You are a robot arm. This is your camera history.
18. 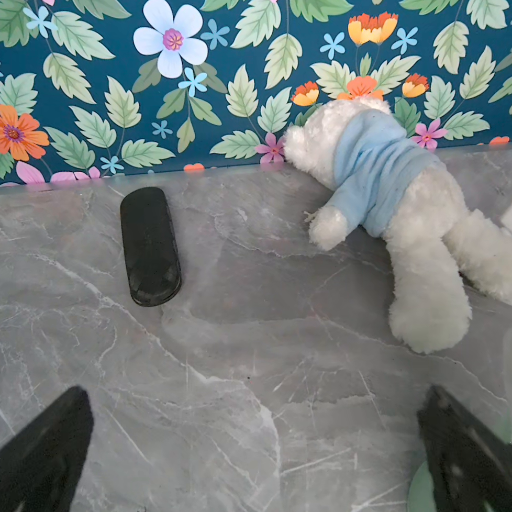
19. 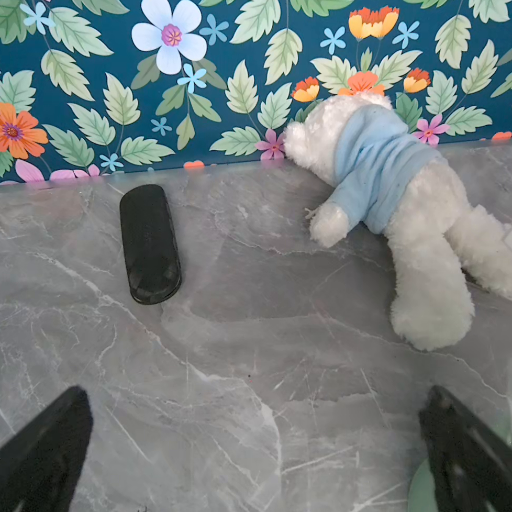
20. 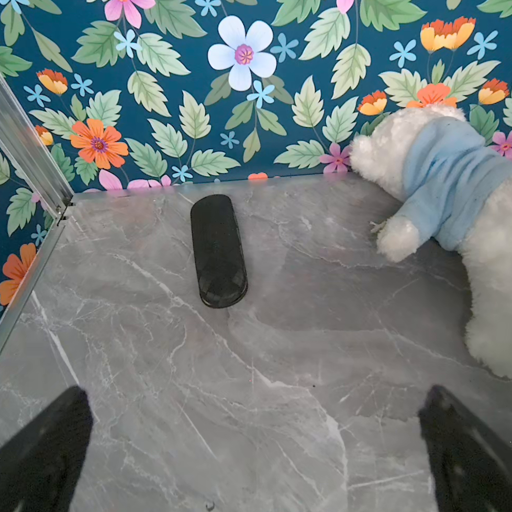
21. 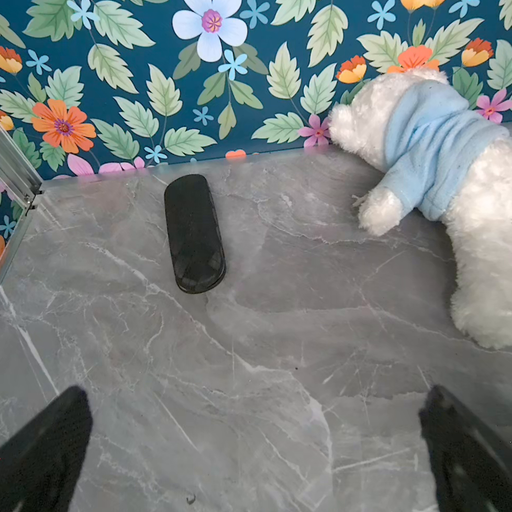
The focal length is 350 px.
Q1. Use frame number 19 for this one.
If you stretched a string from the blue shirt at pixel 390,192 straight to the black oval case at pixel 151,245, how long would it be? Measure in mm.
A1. Close to 271mm.

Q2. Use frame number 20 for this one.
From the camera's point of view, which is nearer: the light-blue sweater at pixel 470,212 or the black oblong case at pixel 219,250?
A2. The light-blue sweater.

